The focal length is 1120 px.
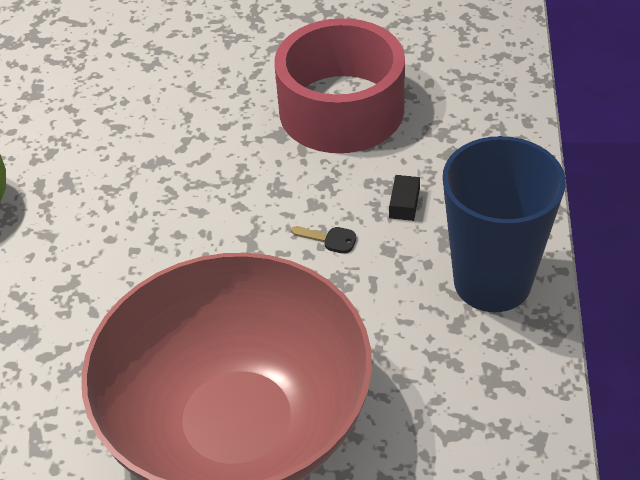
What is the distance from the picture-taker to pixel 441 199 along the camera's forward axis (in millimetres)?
762

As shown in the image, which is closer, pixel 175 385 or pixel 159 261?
pixel 175 385

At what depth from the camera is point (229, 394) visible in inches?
25.98

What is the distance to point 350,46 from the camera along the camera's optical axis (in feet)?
2.721

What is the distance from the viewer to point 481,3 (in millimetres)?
903

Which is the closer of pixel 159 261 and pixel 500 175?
pixel 500 175

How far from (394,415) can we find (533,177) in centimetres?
16.4

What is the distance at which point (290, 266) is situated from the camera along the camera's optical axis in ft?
2.147

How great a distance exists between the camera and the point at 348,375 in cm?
63.4

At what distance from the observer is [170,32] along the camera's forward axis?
0.897 metres

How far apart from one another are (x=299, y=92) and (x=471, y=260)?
0.188m

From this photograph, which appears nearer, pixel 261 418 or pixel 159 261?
pixel 261 418

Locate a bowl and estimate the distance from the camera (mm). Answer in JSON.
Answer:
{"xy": [227, 371], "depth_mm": 671}

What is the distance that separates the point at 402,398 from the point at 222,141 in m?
0.254

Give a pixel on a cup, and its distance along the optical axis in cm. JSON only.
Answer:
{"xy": [499, 192], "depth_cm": 69.0}

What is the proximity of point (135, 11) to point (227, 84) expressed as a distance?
125 millimetres

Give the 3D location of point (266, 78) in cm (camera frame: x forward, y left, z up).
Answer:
(85.4, 4.1, 12.3)

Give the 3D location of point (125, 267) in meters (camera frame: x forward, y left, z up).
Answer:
(0.734, 0.127, -0.018)

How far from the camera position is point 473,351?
67.7 centimetres
